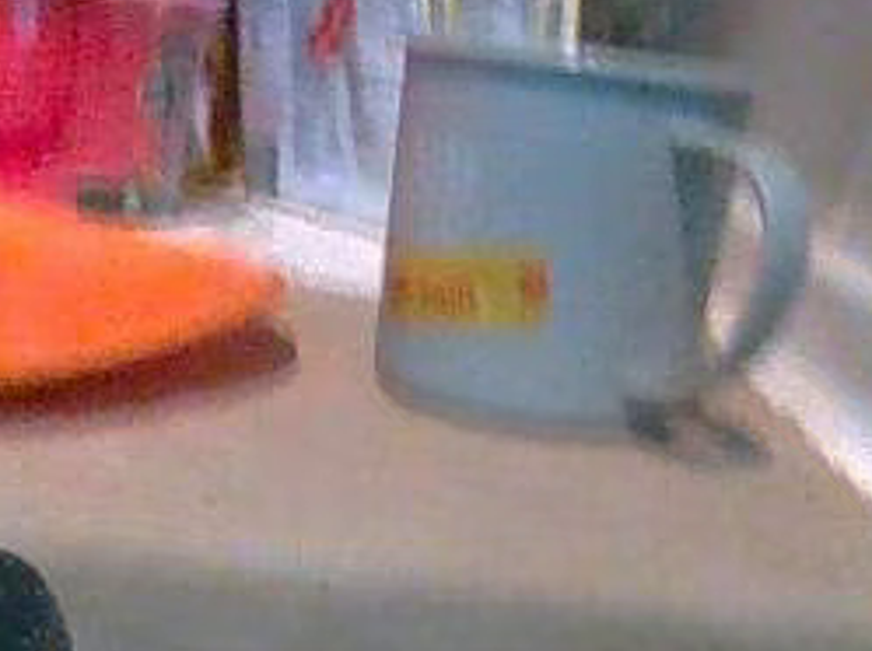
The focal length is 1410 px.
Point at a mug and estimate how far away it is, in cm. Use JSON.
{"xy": [565, 180], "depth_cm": 29.6}
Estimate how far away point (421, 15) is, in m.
0.515
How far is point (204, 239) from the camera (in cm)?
50.9
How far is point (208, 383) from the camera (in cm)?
32.5
